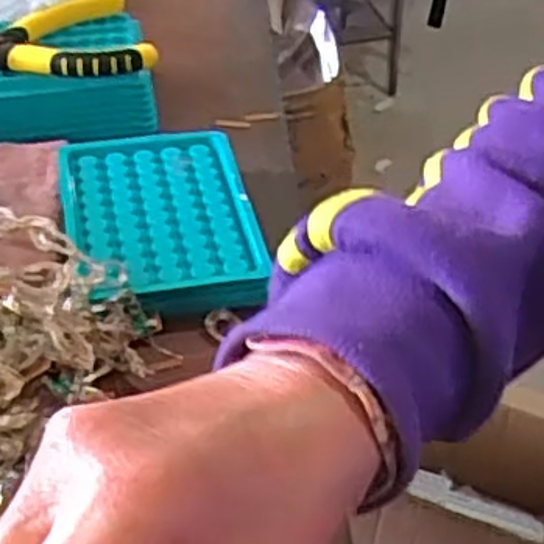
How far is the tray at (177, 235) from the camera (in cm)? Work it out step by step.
Edges: (61, 224), (259, 224)
True size ≈ 10.4 cm
Size in pixels = 259 - 61 = 198 px
Focal length ≈ 940 px
Distance from the camera = focal length × true size / size in pixels = 940 × 10.4 / 198 = 49.4 cm
